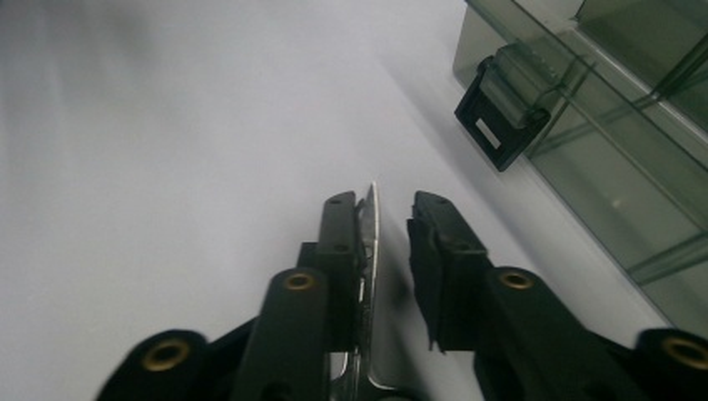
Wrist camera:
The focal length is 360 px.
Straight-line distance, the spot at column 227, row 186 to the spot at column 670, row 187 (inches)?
Approximately 5 in.
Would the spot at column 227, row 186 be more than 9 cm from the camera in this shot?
Yep.
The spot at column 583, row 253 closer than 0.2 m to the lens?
Yep.
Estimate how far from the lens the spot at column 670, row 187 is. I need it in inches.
Approximately 3 in.
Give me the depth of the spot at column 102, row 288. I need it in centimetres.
Approximately 11 cm.
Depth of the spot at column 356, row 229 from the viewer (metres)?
Approximately 0.08 m.
